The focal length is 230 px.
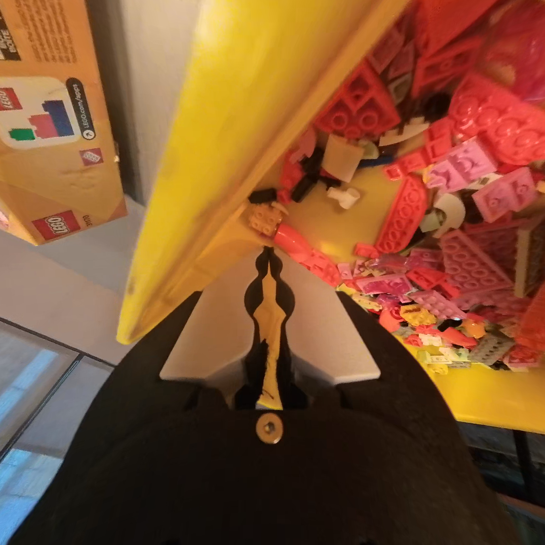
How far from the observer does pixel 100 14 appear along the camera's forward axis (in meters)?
0.096

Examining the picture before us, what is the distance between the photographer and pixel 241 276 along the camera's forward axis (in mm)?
105

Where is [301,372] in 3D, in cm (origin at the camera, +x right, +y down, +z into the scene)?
(0.9, 3.1, 7.0)

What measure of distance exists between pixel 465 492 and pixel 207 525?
0.158 ft

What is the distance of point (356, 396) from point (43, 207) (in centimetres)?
18.5

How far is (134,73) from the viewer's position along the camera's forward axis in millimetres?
110

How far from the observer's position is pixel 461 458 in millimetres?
49

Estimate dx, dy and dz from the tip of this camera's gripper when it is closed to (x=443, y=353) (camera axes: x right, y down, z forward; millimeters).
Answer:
(157, 90, 58)

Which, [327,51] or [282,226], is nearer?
[327,51]

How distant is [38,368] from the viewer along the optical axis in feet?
6.183

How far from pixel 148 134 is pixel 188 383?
142 millimetres

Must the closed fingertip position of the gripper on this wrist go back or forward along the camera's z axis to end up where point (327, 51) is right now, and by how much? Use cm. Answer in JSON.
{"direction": "back", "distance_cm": 9.4}

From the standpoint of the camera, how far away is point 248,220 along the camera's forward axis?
0.490 ft

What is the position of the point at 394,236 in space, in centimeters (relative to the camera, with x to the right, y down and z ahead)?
(6.6, -1.9, 12.3)

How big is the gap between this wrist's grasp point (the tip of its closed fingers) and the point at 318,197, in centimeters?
4.5

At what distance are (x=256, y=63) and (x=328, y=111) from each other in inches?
2.73

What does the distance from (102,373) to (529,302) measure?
278.3cm

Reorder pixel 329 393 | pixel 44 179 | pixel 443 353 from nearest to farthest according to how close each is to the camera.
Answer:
pixel 329 393 < pixel 44 179 < pixel 443 353

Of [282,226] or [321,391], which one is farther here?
[282,226]

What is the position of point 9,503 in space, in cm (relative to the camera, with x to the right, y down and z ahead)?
(-186.4, 163.9, 162.1)

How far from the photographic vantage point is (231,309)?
87mm

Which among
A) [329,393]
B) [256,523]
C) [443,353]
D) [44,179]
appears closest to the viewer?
[256,523]

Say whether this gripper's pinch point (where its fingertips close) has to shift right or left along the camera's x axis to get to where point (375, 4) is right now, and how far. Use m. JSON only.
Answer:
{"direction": "right", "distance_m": 0.024}

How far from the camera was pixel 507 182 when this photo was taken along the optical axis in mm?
86

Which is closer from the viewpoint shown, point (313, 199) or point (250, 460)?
point (250, 460)

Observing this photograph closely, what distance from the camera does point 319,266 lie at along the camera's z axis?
159 mm

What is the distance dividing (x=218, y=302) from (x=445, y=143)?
10.7cm
